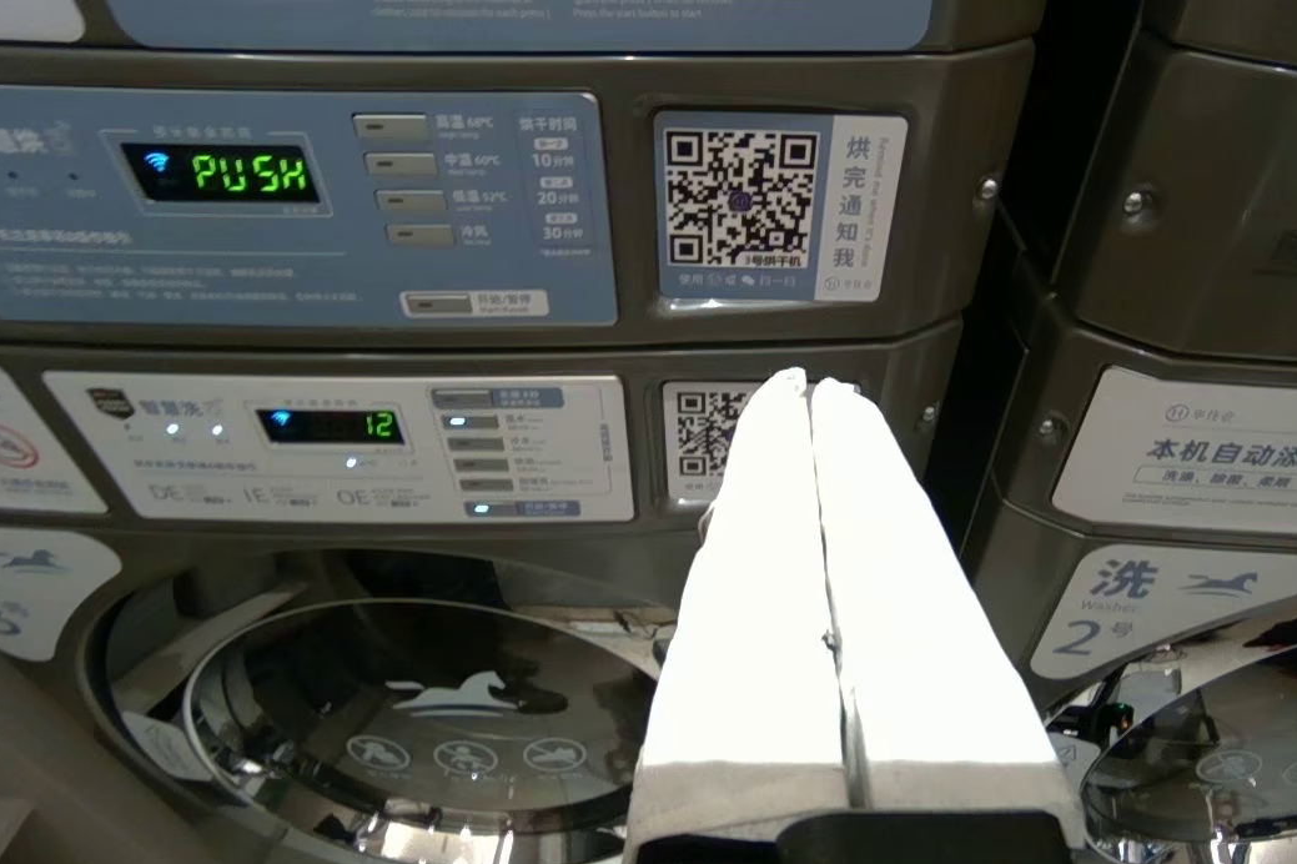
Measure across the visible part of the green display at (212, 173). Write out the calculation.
True span ~ 7.0 cm
Opposite edges: (132, 172), (311, 175)
Span in pixels = sqrt((311 - 132)**2 + (175 - 172)**2) = 179 px
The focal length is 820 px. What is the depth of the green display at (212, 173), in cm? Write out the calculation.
Depth = focal length * true span / span in pixels = 820 * 7.0 / 179 = 32.1 cm
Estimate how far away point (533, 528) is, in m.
0.46
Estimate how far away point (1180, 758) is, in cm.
69.3
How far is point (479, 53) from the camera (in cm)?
28.9
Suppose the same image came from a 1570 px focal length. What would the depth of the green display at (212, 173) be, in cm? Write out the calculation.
Depth = focal length * true span / span in pixels = 1570 * 7.0 / 179 = 61.4 cm
